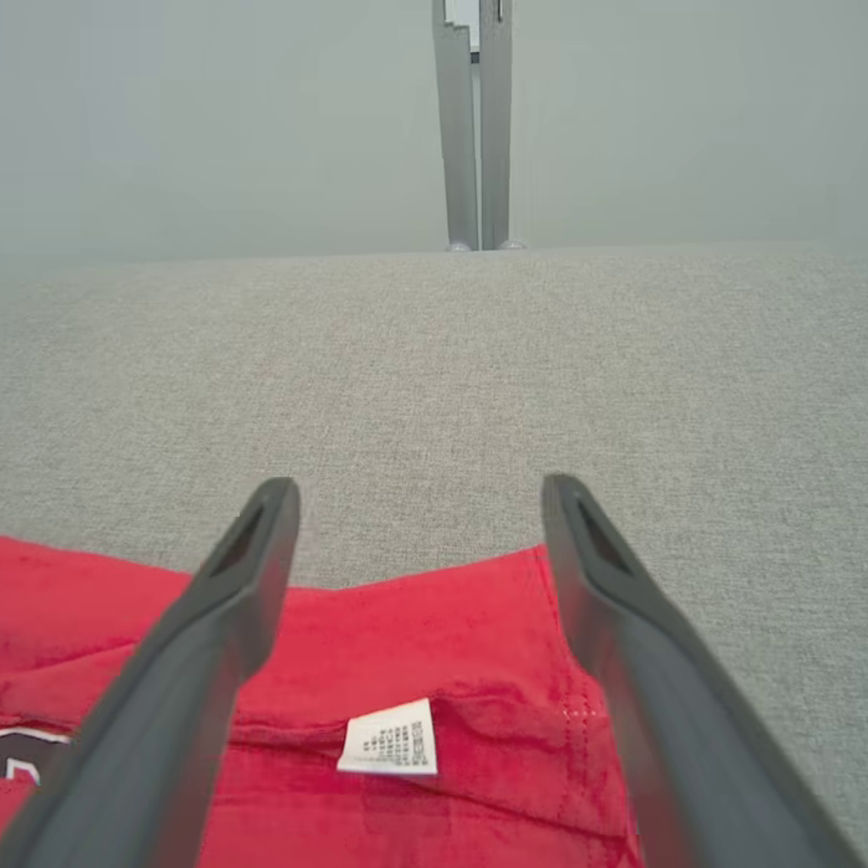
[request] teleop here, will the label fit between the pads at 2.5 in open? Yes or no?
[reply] yes
